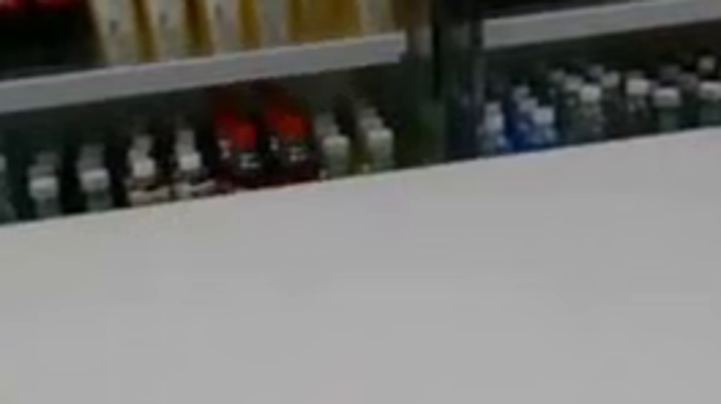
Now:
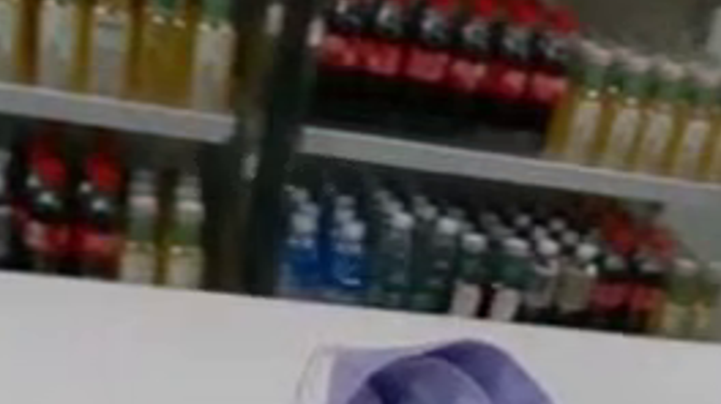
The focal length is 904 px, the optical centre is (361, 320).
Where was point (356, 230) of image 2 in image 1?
[544, 116]
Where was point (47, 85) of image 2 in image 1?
[221, 51]
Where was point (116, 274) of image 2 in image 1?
hidden
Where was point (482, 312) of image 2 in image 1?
hidden
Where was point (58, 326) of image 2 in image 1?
[427, 212]
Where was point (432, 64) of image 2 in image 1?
out of view
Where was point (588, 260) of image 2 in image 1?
out of view
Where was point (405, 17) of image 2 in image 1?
out of view
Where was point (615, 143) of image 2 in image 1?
out of view
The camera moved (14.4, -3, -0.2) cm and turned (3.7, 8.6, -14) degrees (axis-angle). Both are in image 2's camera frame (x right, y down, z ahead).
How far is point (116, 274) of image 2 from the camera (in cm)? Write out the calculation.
Match in image 1: hidden, so can't triangulate
Estimated depth ≈ 139.5 cm
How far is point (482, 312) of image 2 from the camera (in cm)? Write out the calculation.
Match in image 1: hidden, so can't triangulate
Estimated depth ≈ 159.9 cm
